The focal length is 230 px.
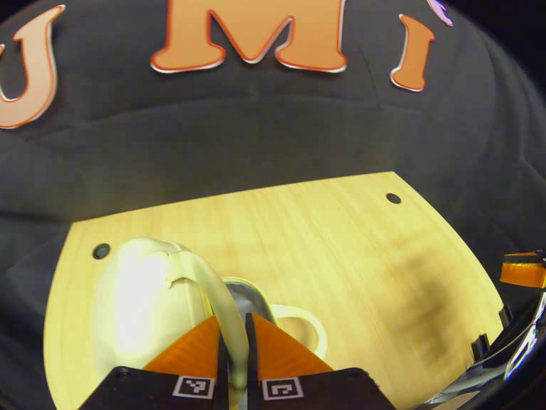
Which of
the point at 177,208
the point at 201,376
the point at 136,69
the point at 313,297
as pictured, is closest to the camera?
the point at 201,376

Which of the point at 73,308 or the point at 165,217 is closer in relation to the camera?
the point at 73,308

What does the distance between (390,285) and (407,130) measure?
517 mm

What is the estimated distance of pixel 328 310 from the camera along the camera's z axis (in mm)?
402

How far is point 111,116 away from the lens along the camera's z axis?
1.171 feet

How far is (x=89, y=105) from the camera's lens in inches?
12.75

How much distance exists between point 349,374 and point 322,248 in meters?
0.471

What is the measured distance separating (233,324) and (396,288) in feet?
1.567

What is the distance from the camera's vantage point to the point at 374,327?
367mm

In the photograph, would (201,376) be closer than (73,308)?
Yes

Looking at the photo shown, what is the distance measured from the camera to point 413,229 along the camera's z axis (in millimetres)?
599

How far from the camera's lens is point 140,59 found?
270 millimetres

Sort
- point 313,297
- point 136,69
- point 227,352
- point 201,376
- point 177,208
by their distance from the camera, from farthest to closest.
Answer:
1. point 177,208
2. point 313,297
3. point 136,69
4. point 227,352
5. point 201,376

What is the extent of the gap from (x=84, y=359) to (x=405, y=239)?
856mm

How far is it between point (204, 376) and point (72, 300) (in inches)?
20.69

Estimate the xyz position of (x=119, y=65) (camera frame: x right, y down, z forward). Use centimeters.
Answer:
(-25.5, -29.6, 26.3)

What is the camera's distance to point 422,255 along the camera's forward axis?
0.522m

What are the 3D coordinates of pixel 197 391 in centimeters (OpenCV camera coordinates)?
(-2.5, 8.2, 5.6)

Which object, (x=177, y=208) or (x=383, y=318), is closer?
(x=383, y=318)

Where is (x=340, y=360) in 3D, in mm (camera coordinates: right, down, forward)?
(140, 316, 313)

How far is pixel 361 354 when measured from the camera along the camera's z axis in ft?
1.051

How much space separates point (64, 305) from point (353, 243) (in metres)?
0.741

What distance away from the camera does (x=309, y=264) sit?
49.1cm
